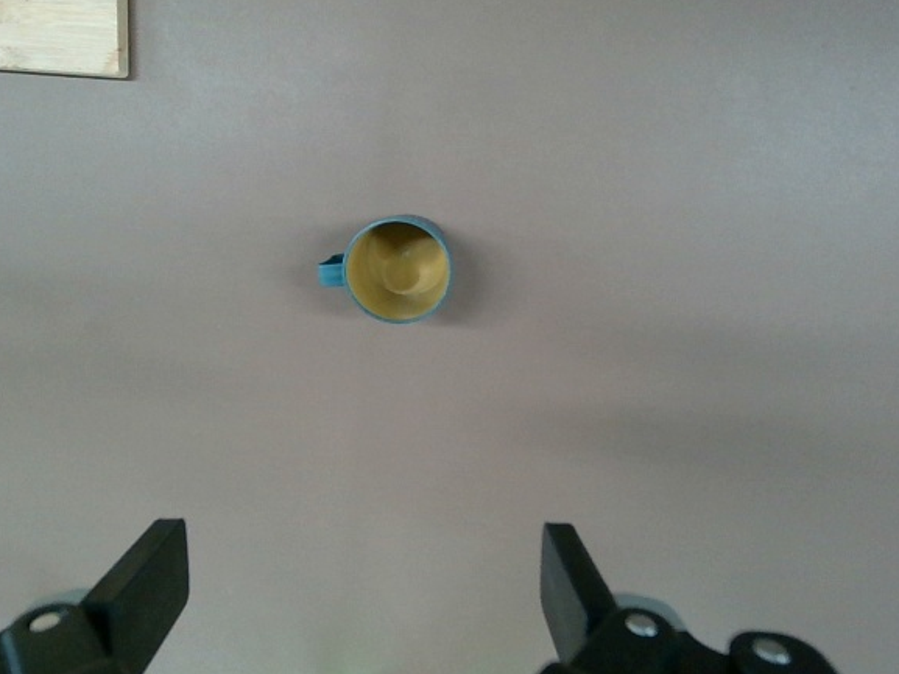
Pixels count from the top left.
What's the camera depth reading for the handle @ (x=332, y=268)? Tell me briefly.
I'd say 18.7 inches.
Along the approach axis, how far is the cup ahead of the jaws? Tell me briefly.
The cup is 15.6 inches ahead.
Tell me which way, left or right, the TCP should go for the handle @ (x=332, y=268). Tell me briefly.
Looks like left.
